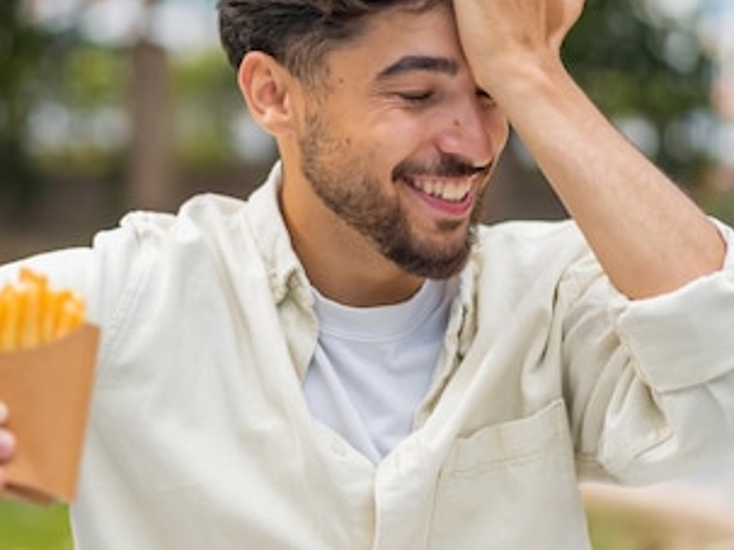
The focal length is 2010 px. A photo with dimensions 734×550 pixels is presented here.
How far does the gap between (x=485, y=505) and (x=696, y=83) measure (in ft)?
55.7

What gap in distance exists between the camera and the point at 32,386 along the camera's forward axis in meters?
1.40

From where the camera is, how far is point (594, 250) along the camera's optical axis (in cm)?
195

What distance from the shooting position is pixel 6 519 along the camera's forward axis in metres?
6.92

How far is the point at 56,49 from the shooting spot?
20.8 meters

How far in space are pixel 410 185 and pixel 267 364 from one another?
0.23 m

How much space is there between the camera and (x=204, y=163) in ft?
71.6

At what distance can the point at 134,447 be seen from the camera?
6.60 feet

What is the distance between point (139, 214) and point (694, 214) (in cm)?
61

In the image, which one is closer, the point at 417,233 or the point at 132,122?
the point at 417,233

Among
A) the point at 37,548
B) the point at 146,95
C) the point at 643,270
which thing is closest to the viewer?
the point at 643,270

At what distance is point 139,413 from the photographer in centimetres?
201

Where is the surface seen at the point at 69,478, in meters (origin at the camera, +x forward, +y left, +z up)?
(1.41, 0.21, -0.14)

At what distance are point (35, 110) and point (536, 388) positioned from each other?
20046 mm

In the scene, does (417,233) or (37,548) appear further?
(37,548)

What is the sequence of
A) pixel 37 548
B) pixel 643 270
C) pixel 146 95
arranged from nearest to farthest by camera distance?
pixel 643 270 → pixel 37 548 → pixel 146 95

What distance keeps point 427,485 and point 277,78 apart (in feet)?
1.53

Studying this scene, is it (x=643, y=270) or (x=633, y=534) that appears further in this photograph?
(x=633, y=534)

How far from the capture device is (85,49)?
21540mm

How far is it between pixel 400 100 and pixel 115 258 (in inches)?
13.2

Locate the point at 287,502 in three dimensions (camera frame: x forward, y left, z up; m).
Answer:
(2.00, 0.08, -0.23)

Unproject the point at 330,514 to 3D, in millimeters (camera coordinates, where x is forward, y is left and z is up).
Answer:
(1998, 36, -238)

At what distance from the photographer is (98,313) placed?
202 centimetres
